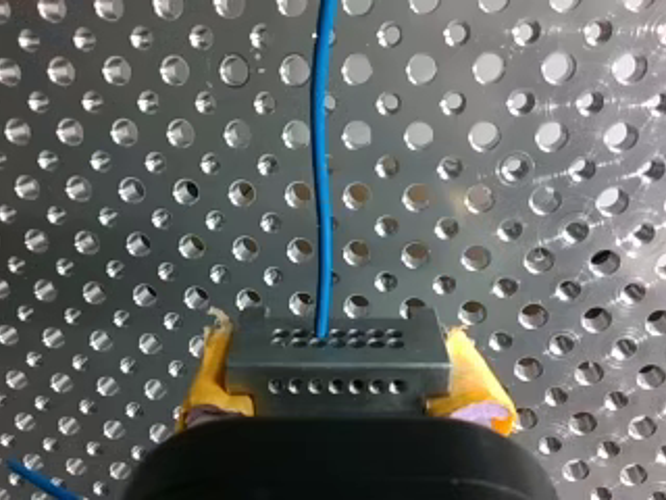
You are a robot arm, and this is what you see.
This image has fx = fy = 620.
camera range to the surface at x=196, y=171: 21.6 cm.
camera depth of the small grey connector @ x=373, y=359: 11.8 cm.
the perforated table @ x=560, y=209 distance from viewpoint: 20.2 cm.
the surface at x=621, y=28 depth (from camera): 18.4 cm.
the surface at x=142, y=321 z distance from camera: 23.8 cm.
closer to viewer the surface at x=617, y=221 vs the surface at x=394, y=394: The surface at x=394, y=394.
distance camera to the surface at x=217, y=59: 20.4 cm.
